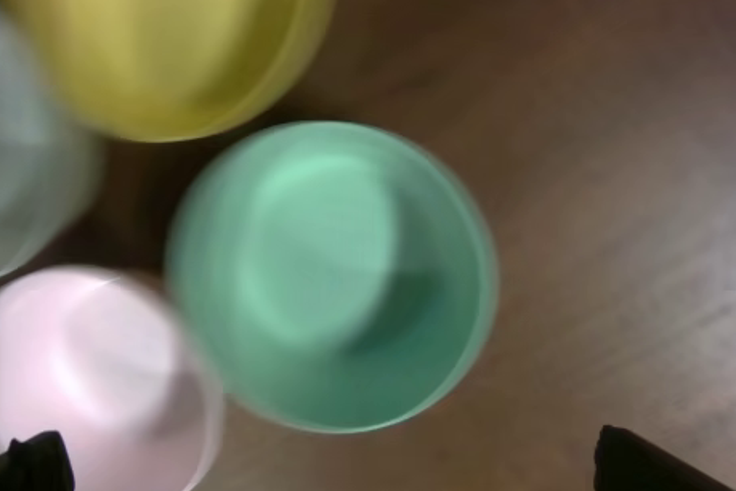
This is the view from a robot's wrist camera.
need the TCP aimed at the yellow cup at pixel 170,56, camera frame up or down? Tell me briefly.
Up, in its own frame.
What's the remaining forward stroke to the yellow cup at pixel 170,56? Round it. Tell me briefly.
Close to 17 cm.
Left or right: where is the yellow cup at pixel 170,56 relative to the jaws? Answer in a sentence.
That's left.
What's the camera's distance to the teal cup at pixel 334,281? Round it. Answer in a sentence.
Its depth is about 24 cm.
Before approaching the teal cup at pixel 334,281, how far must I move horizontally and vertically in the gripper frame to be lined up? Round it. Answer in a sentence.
It's 1 cm right and 3 cm down in the gripper's frame.
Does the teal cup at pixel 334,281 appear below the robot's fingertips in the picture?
No.
